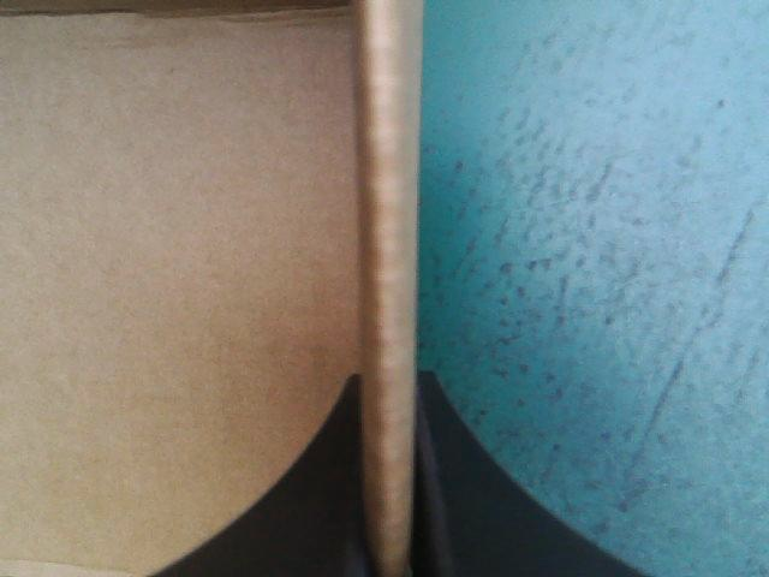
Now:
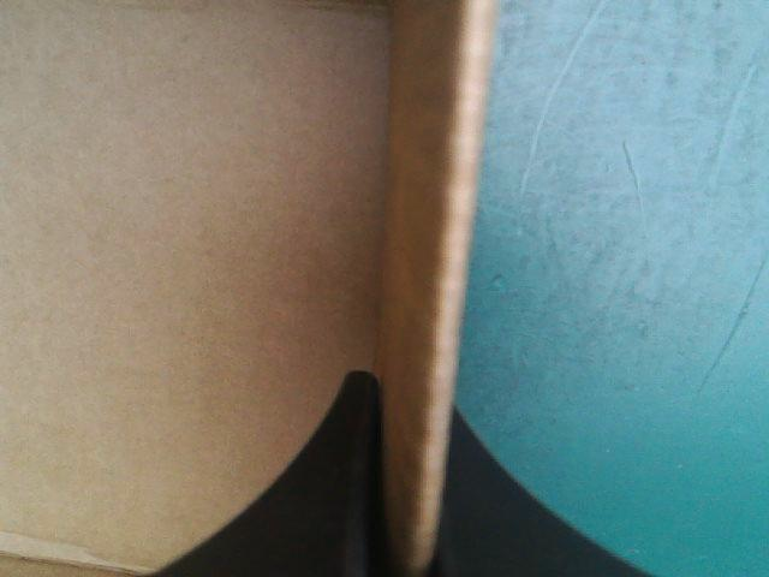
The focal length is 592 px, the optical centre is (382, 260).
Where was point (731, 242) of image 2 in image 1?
out of view
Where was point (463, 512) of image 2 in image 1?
on the gripper
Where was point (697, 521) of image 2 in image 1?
out of view
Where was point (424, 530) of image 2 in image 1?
on the gripper
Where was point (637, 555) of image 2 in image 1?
out of view
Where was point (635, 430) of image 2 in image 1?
out of view
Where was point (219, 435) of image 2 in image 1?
out of view
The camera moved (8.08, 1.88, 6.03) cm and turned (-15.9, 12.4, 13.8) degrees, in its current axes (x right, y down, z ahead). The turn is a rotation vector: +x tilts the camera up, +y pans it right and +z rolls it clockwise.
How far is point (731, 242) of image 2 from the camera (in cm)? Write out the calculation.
Match in image 1: out of view, so can't triangulate
Estimated depth ~ 16.3 cm
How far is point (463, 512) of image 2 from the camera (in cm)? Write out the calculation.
Match in image 1: it moves with the camera, so can't triangulate
Estimated depth ~ 7.2 cm
